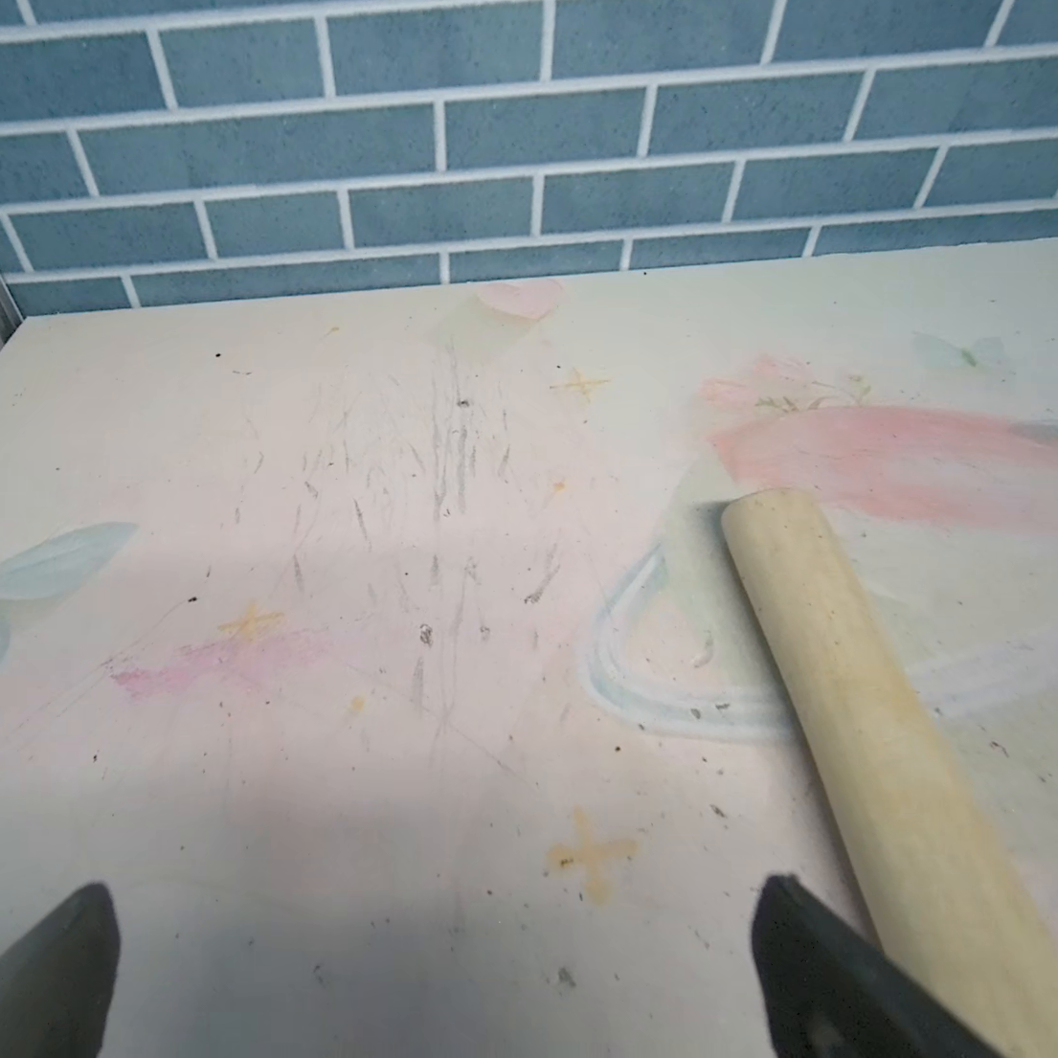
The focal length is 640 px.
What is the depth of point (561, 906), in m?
0.167
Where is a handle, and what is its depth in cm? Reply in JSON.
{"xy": [962, 932], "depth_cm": 14.3}
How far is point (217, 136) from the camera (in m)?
0.350
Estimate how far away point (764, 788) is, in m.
0.185
